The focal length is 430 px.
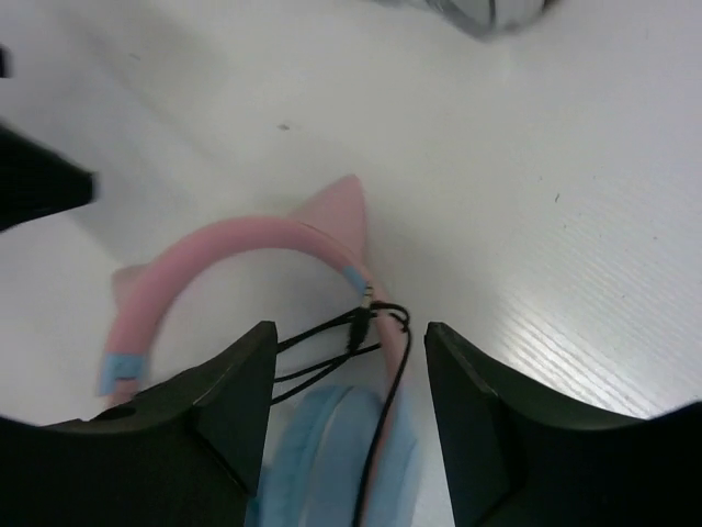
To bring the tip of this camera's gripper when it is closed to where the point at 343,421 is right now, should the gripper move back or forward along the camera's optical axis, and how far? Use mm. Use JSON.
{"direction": "forward", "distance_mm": 33}

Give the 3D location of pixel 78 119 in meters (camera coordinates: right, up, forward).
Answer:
(-0.197, 0.105, 0.300)

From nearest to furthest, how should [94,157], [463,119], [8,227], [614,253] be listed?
[8,227], [614,253], [463,119], [94,157]

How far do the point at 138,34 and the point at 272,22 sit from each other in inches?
3.95

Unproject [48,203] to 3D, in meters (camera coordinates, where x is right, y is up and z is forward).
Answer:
(-0.119, 0.025, 0.163)

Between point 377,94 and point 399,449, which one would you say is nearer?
point 399,449

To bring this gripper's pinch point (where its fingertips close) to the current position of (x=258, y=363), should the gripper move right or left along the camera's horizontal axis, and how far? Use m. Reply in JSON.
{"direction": "left", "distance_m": 0.025}

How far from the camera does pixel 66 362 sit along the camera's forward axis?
0.932 ft

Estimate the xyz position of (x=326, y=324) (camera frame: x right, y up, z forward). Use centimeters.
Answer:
(-1.8, -3.1, 24.3)

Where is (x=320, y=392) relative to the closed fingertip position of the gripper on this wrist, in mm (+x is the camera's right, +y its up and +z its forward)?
(-15, -35, 48)

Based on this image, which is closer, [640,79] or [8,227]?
[8,227]

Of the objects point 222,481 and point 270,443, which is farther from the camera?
point 270,443

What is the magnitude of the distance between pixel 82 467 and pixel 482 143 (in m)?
0.228

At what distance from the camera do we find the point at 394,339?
202 mm

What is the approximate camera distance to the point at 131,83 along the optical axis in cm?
29.2

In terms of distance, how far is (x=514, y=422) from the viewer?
68mm

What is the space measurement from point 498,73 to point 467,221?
84mm

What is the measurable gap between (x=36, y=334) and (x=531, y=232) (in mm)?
324

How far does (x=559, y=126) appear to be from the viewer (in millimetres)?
224

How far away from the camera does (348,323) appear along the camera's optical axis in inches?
9.51

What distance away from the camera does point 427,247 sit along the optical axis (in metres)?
0.235

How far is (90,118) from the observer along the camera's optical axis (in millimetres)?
297

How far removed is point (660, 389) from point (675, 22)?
183mm

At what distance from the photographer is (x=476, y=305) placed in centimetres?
22.6

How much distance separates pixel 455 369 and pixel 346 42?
22.3 centimetres

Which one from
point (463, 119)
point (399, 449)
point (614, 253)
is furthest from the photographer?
point (463, 119)

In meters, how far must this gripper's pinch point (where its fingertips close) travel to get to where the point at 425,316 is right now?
0.092
